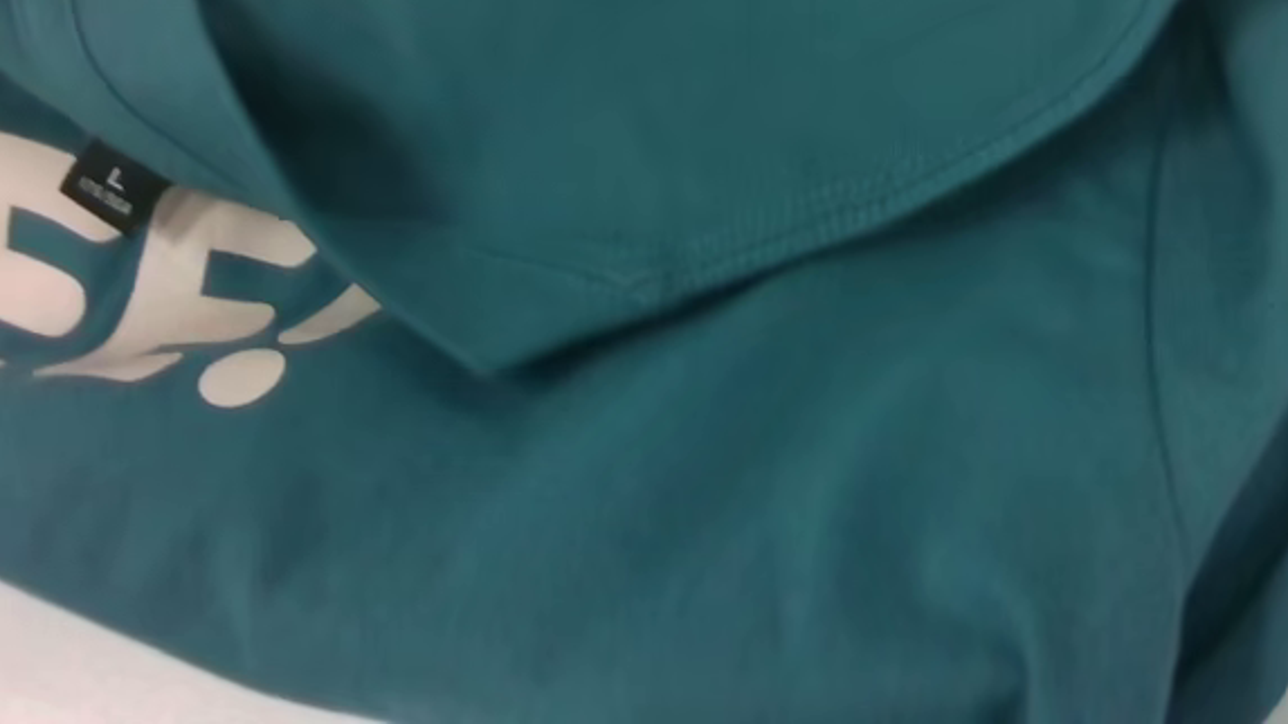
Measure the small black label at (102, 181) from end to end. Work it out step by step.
Real size ≈ 1.8 cm
Edges: (74, 164), (151, 211)
Size in pixels = √((151 − 74)² + (211 − 164)²) = 90 px
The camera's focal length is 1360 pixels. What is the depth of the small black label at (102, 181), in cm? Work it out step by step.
Distance from the camera = focal length × real size ÷ size in pixels = 1360 × 1.8 ÷ 90 = 27.2 cm
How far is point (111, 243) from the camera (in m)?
0.267
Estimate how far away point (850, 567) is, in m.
0.213
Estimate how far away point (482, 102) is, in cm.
27.0
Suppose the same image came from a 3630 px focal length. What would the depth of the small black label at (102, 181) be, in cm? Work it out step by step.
Distance from the camera = focal length × real size ÷ size in pixels = 3630 × 1.8 ÷ 90 = 72.6 cm
